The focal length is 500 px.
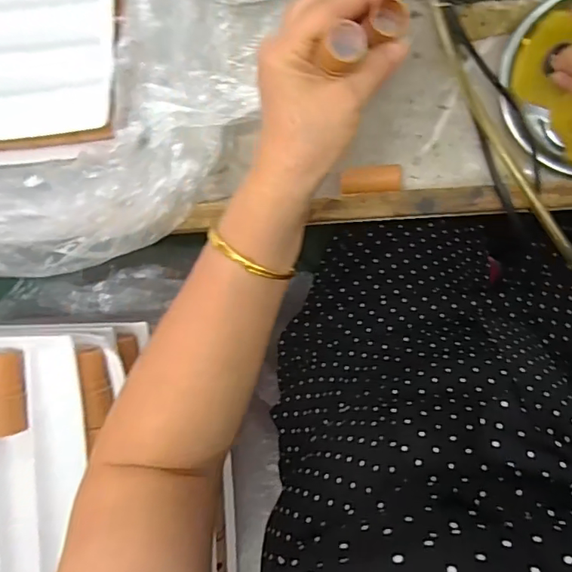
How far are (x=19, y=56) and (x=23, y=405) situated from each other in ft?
1.165

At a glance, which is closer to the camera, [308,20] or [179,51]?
[308,20]

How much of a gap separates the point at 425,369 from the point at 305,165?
180mm

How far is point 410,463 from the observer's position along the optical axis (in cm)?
30.3

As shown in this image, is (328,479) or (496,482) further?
(328,479)

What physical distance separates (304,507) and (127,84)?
0.307 meters

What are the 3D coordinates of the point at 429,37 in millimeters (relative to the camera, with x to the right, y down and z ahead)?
(110, -188, 357)

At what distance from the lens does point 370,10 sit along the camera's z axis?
10.62 inches

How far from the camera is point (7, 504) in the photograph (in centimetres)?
42.7

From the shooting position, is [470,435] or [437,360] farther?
[437,360]

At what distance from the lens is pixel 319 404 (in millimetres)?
450

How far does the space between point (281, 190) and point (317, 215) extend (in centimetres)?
7.9

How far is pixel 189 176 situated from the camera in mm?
381

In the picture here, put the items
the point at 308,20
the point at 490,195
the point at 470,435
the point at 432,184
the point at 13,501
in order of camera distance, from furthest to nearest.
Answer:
the point at 13,501
the point at 432,184
the point at 490,195
the point at 470,435
the point at 308,20

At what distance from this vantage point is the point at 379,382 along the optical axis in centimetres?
37.8

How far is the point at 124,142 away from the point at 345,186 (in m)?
0.154

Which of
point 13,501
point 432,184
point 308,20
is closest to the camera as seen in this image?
point 308,20

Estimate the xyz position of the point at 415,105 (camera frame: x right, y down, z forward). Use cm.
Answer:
(10.0, -13.8, 36.4)

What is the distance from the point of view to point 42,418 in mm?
417

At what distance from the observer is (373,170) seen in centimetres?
36.6

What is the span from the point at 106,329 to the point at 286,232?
206mm

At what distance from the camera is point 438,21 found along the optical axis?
1.117 feet

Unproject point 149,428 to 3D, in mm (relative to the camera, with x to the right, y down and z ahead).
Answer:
(-73, 80, 314)
